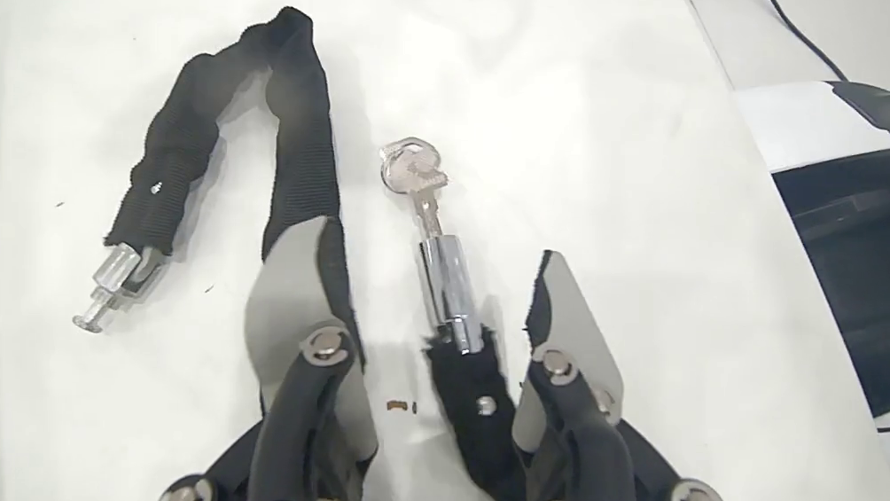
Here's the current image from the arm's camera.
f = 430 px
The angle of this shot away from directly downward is 18 deg.
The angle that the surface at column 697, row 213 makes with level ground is 0 deg.
